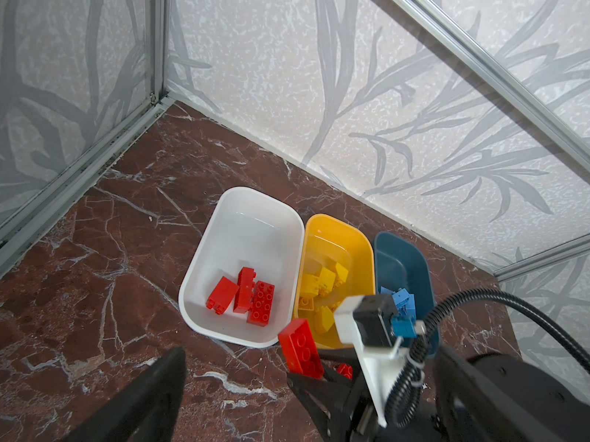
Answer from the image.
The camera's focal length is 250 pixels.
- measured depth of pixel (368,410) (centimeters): 20
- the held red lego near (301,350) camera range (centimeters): 27
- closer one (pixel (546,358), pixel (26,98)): pixel (26,98)
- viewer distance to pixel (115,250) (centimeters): 39
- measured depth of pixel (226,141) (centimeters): 60
